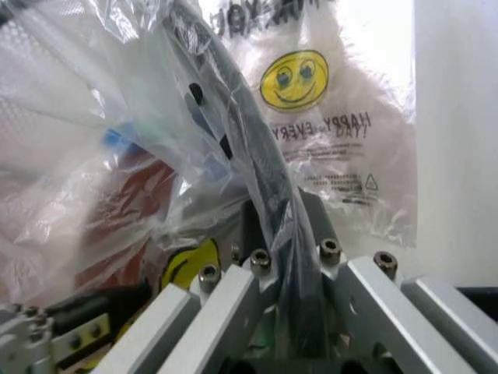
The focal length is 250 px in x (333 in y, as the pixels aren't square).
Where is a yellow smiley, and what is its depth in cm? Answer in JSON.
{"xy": [294, 81], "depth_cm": 38.1}
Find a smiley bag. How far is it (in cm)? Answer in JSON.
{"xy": [325, 65], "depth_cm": 34.7}
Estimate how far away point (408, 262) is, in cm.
44.9
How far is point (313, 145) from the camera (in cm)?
38.3
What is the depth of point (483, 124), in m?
0.364
